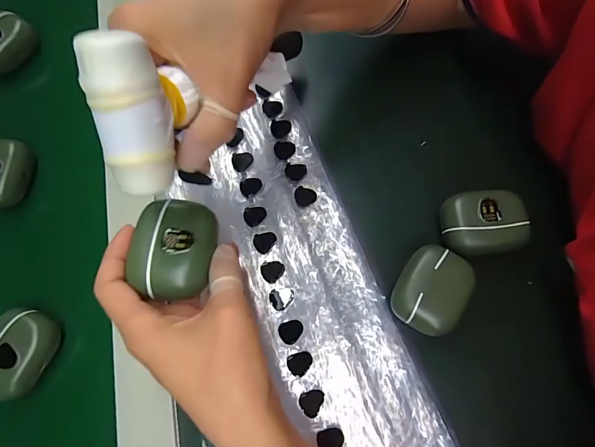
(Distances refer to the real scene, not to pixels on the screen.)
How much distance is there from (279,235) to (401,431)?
0.16 m

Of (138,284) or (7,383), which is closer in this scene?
(138,284)

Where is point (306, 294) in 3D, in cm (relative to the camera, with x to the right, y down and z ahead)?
(0.7, 5.3, 27.2)

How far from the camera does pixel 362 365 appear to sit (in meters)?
0.26

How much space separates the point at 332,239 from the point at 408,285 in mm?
66

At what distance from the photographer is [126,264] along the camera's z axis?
0.20m

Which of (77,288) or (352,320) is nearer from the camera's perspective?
(352,320)

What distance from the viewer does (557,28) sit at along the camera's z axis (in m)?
0.24

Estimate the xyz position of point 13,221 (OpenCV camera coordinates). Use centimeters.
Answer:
(-25.4, -0.1, 32.8)

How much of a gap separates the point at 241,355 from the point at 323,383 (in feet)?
0.35

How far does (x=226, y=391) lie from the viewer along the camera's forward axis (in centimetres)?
16.1

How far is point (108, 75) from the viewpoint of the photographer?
0.13m

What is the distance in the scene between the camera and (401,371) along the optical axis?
255 millimetres

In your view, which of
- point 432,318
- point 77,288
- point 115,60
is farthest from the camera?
point 77,288

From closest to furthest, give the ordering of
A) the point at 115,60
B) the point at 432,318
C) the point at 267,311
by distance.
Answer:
the point at 115,60
the point at 432,318
the point at 267,311

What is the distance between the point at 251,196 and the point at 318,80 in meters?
0.14

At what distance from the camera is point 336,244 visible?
0.28m

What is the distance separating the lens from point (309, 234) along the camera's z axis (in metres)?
0.29

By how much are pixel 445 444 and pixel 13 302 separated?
0.36m

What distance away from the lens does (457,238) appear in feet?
0.86

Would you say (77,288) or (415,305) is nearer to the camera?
(415,305)

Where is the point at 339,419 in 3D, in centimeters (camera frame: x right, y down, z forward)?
(2.8, 13.1, 24.3)

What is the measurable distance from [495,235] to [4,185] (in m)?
0.38
